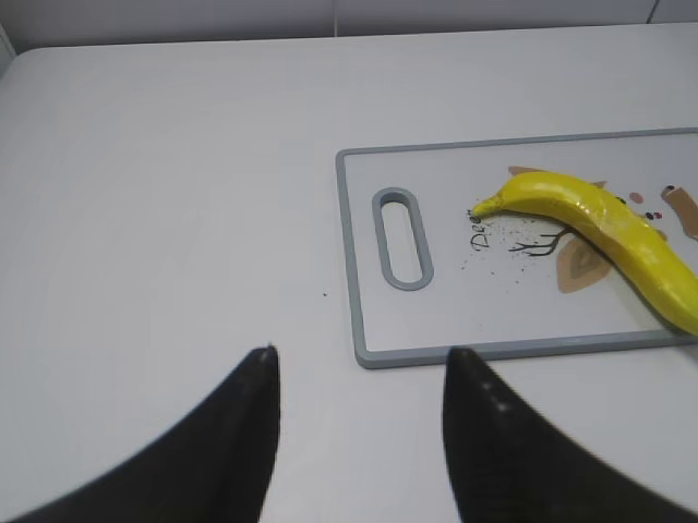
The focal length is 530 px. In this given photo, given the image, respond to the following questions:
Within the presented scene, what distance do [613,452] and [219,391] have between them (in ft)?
1.05

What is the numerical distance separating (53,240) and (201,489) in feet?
1.50

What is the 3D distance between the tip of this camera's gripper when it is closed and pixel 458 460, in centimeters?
2.6

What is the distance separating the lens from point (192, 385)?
0.37 m

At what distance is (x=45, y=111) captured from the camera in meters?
0.58

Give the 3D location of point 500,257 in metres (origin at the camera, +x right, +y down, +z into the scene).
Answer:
(0.118, 0.009, 0.429)

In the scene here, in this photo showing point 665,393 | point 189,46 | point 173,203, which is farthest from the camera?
point 189,46

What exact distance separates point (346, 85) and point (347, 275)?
0.879 feet

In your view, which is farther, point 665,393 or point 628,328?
point 628,328

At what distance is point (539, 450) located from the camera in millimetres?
78

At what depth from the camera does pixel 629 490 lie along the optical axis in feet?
0.22

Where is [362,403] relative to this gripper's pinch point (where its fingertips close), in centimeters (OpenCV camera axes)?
(0.5, 7.3, 23.9)

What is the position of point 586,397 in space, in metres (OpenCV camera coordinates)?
(0.156, 0.101, 0.359)

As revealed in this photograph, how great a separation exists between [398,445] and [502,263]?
0.17m

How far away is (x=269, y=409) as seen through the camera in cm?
10.7

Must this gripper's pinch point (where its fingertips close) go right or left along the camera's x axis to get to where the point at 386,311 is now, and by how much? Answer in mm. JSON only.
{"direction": "right", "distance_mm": 24}

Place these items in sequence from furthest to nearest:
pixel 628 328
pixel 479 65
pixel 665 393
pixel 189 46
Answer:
pixel 189 46 → pixel 479 65 → pixel 628 328 → pixel 665 393

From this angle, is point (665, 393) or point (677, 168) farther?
point (677, 168)

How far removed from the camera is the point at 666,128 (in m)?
0.54

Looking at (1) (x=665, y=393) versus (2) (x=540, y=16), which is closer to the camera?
(1) (x=665, y=393)

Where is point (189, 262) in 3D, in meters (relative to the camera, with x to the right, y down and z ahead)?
(-0.134, 0.013, 0.441)

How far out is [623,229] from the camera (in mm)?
410

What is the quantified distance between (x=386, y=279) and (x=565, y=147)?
23.7 cm

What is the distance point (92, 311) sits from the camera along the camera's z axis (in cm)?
41.2

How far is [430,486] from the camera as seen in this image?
32.4 cm

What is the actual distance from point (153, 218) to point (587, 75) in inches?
19.00

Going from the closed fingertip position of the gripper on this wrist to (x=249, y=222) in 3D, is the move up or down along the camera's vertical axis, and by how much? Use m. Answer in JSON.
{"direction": "up", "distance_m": 0.053}
